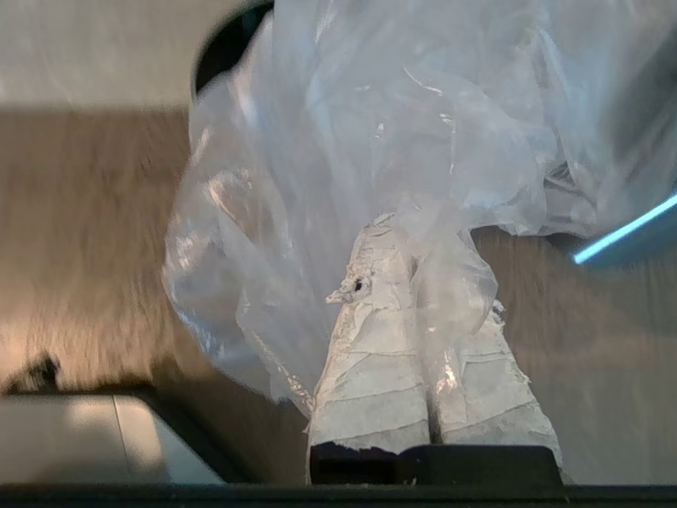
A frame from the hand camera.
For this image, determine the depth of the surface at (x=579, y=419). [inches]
The surface at (x=579, y=419) lies at roughly 25 in from the camera.

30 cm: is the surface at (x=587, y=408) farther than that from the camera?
yes

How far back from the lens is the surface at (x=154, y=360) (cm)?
The surface at (x=154, y=360) is at a depth of 69 cm.

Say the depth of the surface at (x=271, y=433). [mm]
In camera coordinates, the surface at (x=271, y=433) has a depth of 656 mm.

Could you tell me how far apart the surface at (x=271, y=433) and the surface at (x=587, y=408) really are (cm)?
As the crow flies, the surface at (x=271, y=433) to the surface at (x=587, y=408) is 46 cm.

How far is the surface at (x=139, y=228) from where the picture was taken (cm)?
Looking through the camera, the surface at (x=139, y=228) is about 74 cm away.

